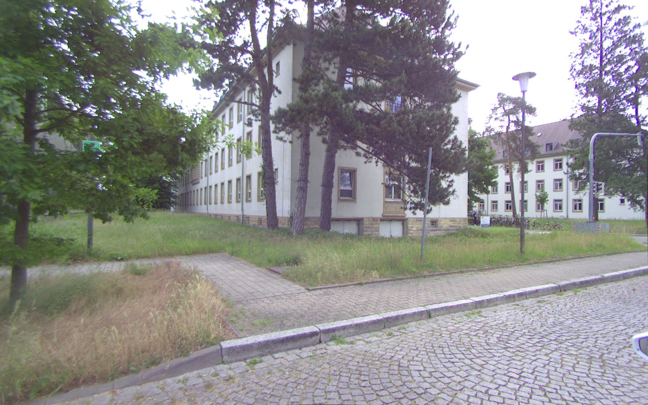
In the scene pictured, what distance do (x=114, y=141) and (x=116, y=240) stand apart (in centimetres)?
655

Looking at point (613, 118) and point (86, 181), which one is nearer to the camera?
point (86, 181)

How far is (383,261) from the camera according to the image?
7.59 m

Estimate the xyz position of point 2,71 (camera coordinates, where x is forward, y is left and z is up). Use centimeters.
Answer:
(314, 305, 121)

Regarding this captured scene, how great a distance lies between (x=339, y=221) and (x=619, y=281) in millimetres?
15966

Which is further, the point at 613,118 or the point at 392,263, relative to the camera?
the point at 613,118

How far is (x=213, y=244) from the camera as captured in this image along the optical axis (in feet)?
36.0

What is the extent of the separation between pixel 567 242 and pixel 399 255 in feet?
28.7

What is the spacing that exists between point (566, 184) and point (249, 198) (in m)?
56.8

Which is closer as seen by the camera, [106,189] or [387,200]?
[106,189]

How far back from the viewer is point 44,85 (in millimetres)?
3791

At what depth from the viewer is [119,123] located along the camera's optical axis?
4.39 meters

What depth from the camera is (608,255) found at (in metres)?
10.9

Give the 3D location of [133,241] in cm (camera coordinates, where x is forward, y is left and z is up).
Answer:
(1008, 586, -105)

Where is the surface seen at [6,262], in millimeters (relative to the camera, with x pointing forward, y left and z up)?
(4258, 4095, -709)

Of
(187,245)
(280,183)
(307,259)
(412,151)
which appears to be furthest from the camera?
(280,183)

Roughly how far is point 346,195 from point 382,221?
384 cm

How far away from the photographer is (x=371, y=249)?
25.5ft

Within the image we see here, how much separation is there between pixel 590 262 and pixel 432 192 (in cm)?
703

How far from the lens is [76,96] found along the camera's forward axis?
401 centimetres

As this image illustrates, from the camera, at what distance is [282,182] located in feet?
68.7

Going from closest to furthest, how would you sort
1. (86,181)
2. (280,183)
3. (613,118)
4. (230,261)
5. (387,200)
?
(86,181), (230,261), (280,183), (387,200), (613,118)

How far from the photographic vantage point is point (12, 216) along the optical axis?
427 cm
